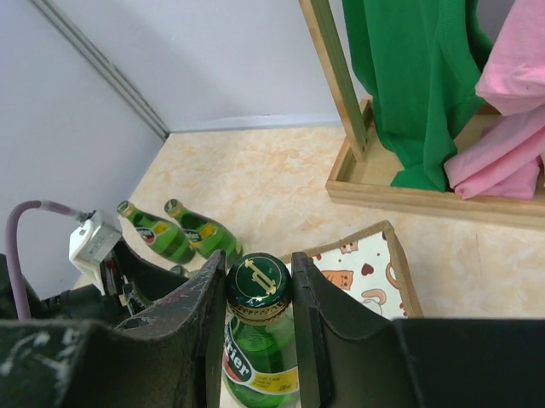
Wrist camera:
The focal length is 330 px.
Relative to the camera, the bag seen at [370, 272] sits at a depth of 403 millimeters.
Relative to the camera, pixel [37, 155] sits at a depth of 784 millimeters.
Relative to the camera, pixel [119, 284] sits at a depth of 352 millimeters.
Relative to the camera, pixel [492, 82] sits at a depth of 254 millimeters.
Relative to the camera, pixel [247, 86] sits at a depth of 789 millimeters.
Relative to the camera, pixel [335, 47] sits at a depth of 477 millimeters.
